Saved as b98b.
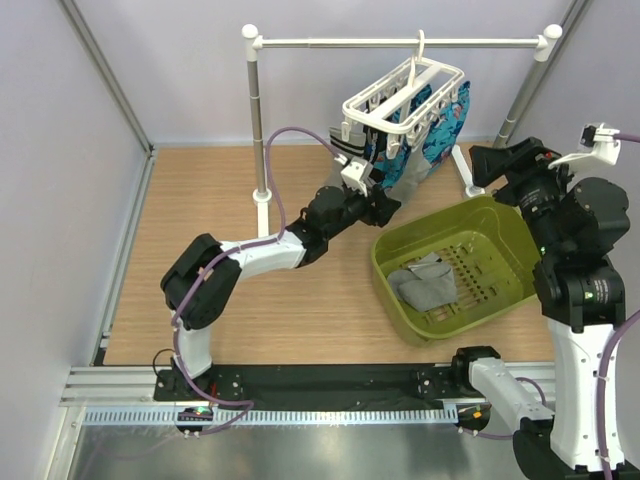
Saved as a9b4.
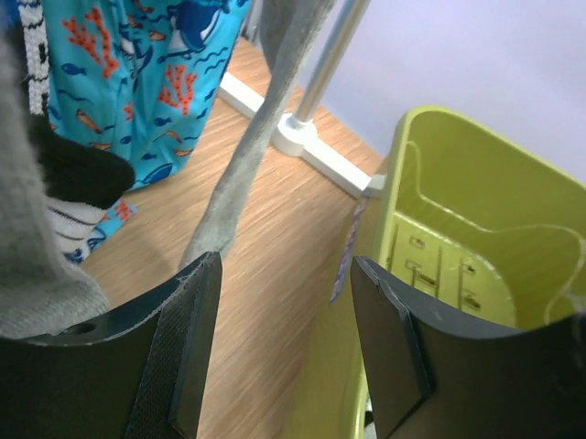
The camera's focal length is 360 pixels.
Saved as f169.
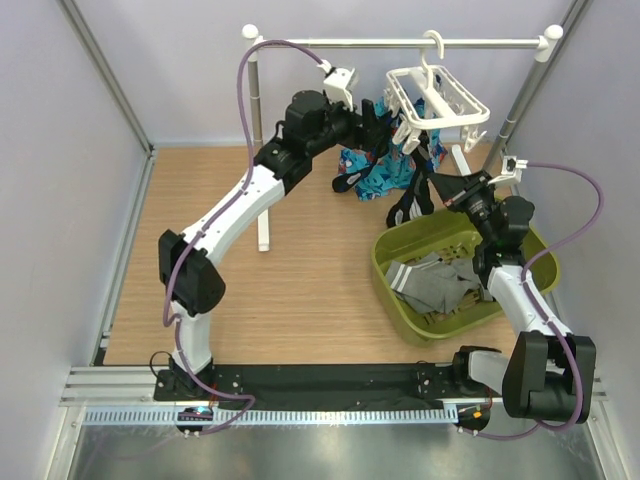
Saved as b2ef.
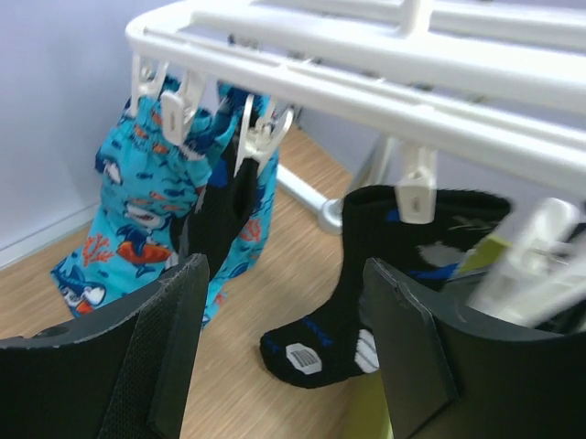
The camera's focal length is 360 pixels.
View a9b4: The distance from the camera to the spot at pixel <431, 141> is 37.4cm.
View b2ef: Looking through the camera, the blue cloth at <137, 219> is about 41.4cm away.
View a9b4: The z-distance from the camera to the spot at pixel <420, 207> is 44.6cm.
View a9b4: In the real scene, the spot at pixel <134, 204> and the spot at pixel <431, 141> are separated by 31.2cm, point to point.
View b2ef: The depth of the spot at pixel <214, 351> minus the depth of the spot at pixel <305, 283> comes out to -9.1cm.
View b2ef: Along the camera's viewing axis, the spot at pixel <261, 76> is 18.2cm out.
